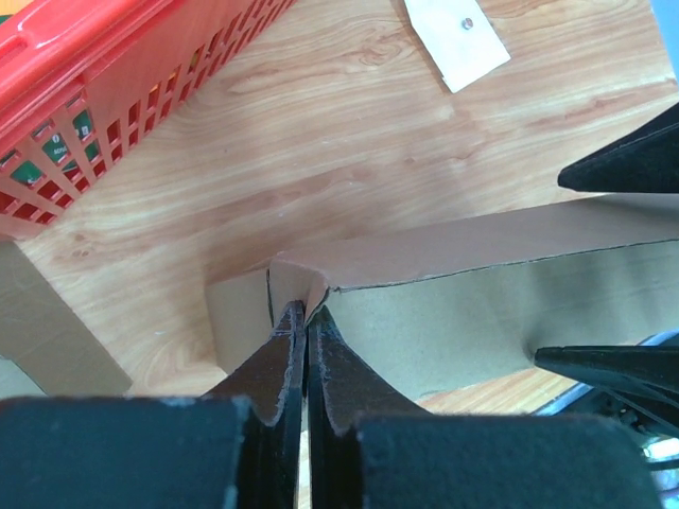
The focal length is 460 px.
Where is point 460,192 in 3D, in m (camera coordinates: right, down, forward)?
(0.112, -0.058, 0.436)

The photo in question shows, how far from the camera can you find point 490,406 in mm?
424

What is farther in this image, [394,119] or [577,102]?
[577,102]

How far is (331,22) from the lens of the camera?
1.314ft

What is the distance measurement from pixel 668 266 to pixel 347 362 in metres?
0.204

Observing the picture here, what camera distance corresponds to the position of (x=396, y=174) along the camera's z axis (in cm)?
41.0

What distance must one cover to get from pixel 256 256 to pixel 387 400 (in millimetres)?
284

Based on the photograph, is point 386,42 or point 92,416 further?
point 386,42

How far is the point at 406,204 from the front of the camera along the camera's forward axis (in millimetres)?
411

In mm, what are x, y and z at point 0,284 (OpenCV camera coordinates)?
(-202, 18, 258)

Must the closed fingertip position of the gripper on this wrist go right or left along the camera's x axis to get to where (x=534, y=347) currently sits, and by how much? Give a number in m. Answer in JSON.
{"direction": "right", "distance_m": 0.094}

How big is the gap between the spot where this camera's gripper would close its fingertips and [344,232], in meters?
0.240

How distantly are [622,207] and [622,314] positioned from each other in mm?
52

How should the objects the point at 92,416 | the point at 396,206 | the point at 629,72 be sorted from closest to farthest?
the point at 92,416, the point at 396,206, the point at 629,72

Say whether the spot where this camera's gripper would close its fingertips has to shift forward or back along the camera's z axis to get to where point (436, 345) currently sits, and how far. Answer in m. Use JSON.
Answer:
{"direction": "forward", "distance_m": 0.036}

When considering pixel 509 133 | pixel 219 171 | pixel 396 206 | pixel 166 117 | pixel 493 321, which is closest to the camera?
pixel 493 321

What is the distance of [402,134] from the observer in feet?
1.368

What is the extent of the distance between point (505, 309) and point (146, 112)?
0.220m

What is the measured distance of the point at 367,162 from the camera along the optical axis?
1.311ft

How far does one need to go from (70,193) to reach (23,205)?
5.6cm

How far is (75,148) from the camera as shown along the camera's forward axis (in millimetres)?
200

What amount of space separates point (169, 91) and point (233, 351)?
16.6 centimetres

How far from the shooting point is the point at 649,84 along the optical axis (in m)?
0.566

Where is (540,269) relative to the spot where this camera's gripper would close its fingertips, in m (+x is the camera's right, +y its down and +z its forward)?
(0.097, -0.012, 0.054)

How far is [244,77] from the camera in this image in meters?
0.363

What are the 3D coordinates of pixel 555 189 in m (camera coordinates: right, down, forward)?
(0.221, -0.067, 0.484)

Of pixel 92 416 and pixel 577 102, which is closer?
pixel 92 416
